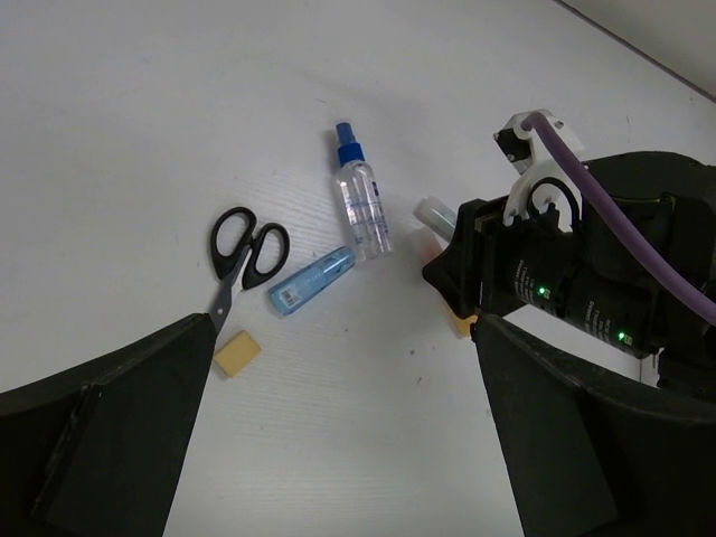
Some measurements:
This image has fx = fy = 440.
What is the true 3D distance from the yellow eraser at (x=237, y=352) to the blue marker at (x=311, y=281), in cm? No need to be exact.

~8 cm

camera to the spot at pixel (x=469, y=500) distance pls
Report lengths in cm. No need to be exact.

~42 cm

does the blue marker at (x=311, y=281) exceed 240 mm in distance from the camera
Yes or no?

yes

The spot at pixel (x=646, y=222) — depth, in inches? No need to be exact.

~9 in

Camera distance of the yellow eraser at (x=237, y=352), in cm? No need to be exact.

~34 cm

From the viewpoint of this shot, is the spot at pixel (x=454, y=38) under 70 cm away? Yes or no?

yes

